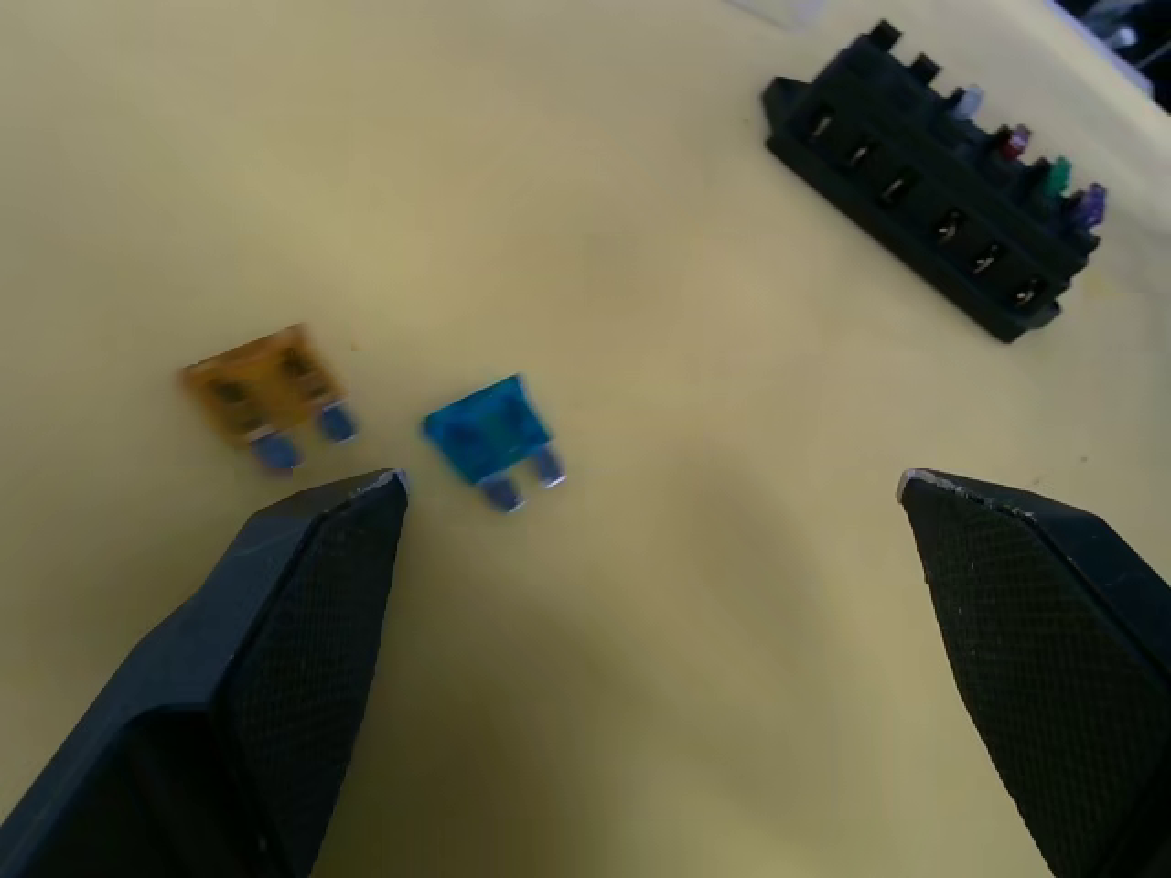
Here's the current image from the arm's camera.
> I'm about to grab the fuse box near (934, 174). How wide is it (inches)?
1.7 in
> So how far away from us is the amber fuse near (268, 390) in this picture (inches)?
3.9 in
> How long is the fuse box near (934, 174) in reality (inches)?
3.7 in
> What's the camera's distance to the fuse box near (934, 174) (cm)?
19.9 cm
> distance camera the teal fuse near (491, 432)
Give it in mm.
110 mm
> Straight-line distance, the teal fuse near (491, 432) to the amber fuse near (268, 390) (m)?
0.032 m
